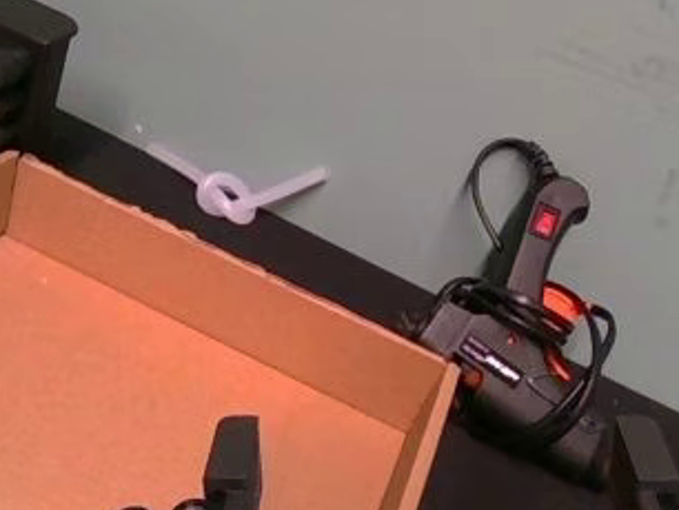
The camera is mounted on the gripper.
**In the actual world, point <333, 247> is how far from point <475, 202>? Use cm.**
8.7 cm

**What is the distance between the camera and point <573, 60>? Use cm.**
37.4 cm

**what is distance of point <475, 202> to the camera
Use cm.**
40.4 cm

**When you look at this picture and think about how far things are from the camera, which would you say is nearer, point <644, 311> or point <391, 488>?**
Point <391, 488>

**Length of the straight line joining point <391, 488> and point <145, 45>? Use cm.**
26.2 cm

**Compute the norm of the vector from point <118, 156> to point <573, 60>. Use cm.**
23.9 cm

